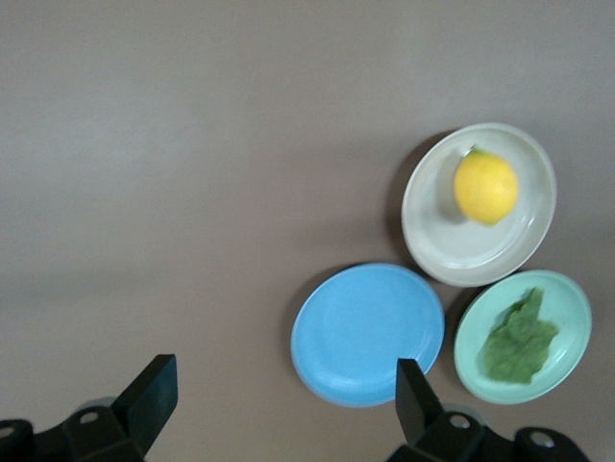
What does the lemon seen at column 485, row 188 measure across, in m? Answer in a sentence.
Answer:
The lemon seen at column 485, row 188 is roughly 0.070 metres across.
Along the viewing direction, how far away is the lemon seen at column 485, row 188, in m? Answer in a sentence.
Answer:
The range from the camera to the lemon seen at column 485, row 188 is 0.406 metres.
